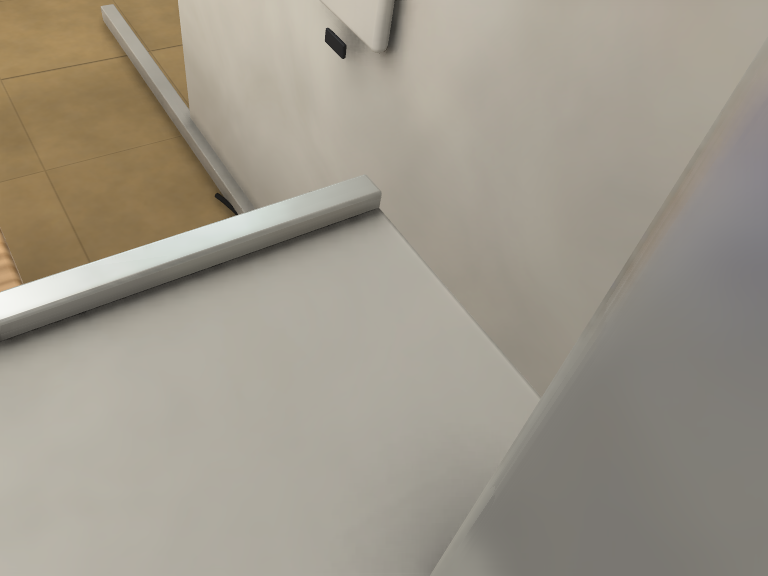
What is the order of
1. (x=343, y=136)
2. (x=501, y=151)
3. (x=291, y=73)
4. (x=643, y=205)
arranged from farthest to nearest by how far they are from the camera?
(x=291, y=73) > (x=343, y=136) > (x=501, y=151) > (x=643, y=205)

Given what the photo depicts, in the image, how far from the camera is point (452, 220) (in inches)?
41.20

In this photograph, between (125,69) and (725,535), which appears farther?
(125,69)

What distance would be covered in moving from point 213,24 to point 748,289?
174.3 centimetres

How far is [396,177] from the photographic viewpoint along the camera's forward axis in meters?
1.14

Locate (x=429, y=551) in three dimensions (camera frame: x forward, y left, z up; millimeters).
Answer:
(202, -14, -81)

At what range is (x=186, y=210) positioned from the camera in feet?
6.20

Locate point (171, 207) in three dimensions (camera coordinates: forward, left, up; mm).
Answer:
(1890, 615, 233)

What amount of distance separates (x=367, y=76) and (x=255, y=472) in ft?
3.25

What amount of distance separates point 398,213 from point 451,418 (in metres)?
0.97

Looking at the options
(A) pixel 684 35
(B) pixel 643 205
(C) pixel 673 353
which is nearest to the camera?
(C) pixel 673 353

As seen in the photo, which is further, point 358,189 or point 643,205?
point 643,205

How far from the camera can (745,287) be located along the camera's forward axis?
0.230ft

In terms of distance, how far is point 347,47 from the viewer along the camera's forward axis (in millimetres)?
1129

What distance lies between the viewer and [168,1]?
261.1 centimetres

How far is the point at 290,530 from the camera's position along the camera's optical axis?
7.88 inches

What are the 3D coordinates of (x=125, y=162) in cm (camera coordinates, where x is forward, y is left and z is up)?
(198.4, 78.6, 38.2)

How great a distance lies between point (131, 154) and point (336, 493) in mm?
2013

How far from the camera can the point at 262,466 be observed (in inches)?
8.34

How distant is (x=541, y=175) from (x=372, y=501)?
698 mm

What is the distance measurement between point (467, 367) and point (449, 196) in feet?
2.64

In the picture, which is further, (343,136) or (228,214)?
(228,214)

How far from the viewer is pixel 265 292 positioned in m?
0.26
